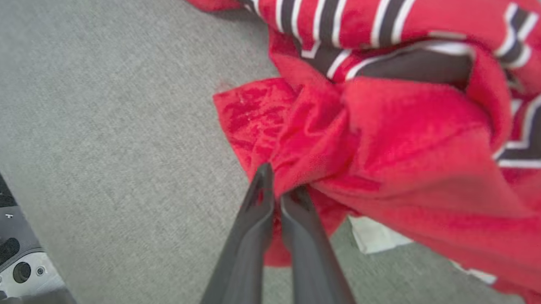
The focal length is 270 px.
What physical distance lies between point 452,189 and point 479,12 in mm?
54

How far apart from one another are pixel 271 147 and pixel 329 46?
0.158 ft

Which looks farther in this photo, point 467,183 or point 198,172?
point 198,172

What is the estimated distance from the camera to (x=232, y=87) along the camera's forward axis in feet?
0.465

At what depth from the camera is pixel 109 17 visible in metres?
0.154

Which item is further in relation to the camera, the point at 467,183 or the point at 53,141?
the point at 53,141

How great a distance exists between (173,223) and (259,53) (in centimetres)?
10.1

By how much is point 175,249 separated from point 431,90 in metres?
0.135

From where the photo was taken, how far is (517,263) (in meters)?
0.078

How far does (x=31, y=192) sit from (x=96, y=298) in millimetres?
74

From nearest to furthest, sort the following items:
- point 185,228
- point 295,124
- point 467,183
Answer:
1. point 467,183
2. point 295,124
3. point 185,228

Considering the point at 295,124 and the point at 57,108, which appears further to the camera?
the point at 57,108

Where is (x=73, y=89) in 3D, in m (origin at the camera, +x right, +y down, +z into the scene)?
(-0.114, -0.037, 0.153)

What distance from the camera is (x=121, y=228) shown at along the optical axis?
0.144 metres

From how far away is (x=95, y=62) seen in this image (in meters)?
0.153

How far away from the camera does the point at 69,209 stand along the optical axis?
14.9 cm

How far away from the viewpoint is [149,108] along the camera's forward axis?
0.480 ft

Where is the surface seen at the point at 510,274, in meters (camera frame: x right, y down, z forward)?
(0.081, 0.042, 0.085)

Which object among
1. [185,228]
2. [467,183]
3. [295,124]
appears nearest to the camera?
[467,183]

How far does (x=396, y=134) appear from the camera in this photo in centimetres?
8.3

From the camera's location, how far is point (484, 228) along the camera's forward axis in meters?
0.079

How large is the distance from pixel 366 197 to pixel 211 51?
0.110 metres

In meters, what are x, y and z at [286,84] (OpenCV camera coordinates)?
(0.008, -0.032, 0.126)
